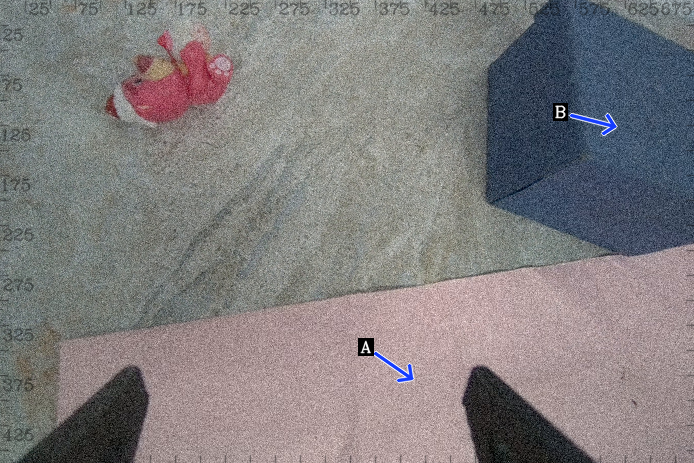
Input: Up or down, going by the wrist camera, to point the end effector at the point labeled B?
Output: up
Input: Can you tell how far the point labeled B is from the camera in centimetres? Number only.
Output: 20.1
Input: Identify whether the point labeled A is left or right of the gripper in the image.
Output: right
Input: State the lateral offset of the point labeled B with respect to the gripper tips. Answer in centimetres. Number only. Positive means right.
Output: 18.0
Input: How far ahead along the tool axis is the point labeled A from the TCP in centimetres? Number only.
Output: 6.6
